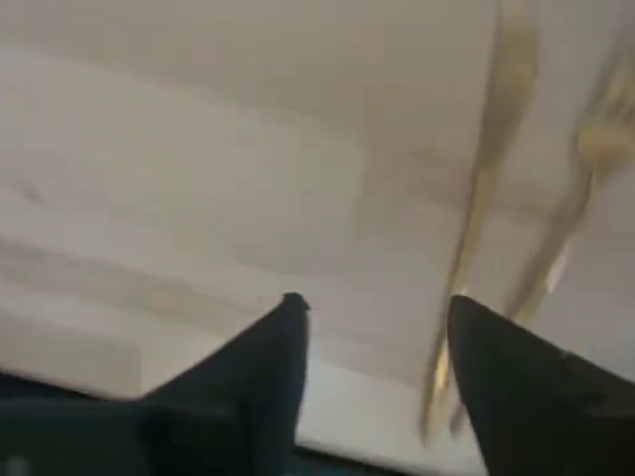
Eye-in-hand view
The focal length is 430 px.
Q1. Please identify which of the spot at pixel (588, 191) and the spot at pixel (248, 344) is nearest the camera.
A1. spot at pixel (248, 344)

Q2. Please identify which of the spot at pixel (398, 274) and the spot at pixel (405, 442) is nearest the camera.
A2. spot at pixel (398, 274)

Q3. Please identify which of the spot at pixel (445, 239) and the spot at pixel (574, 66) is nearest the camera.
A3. spot at pixel (574, 66)

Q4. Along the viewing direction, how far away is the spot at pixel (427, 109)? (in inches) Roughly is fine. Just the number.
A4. 6

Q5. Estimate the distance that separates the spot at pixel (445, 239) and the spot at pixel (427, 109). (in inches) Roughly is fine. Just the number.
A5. 2

